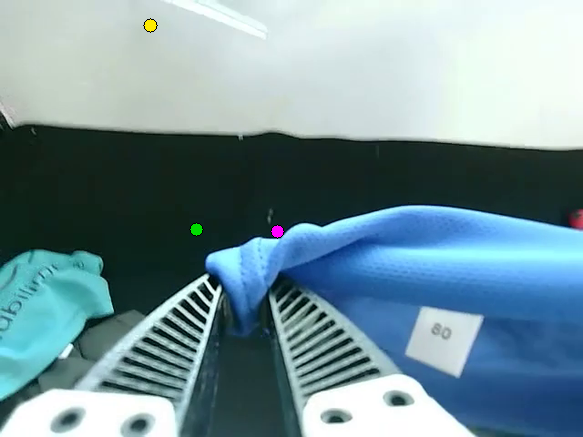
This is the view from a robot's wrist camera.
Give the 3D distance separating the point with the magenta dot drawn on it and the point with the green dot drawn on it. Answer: 11.9 cm
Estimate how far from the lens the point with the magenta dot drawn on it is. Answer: 56.5 cm
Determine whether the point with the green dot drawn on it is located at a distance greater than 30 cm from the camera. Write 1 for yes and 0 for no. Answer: 1
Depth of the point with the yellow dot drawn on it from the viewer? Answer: 52.0 cm
